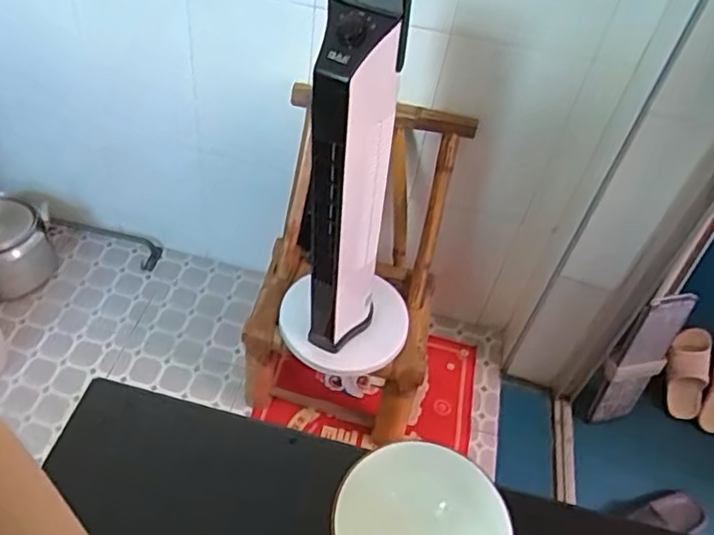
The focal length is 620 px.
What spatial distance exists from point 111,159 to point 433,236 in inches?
32.56

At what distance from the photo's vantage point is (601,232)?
135.2cm

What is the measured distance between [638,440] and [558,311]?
18.01 inches

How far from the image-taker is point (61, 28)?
4.084 feet

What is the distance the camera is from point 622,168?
4.074ft

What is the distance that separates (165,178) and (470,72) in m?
0.778

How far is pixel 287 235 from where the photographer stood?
4.197 feet

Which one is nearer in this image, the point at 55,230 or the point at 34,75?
the point at 34,75

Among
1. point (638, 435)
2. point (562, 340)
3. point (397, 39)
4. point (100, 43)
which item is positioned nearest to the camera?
point (397, 39)

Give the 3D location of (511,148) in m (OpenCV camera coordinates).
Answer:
(0.337, -0.263, 1.383)

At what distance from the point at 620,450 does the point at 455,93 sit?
0.979 m

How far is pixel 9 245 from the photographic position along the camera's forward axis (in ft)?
4.600

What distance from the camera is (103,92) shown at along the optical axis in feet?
4.485

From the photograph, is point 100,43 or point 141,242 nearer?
point 100,43

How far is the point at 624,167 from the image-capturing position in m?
1.236

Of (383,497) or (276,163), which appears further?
(276,163)

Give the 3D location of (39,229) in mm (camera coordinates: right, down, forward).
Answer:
(-760, -92, 1451)

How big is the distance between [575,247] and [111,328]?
1.105 m

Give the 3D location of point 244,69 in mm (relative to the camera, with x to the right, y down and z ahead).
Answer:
(-236, -416, 1286)

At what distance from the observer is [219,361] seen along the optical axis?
1.486 meters

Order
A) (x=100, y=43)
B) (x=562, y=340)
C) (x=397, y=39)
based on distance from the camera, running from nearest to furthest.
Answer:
1. (x=397, y=39)
2. (x=100, y=43)
3. (x=562, y=340)

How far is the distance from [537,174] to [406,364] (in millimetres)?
505

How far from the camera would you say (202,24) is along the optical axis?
1.262 meters
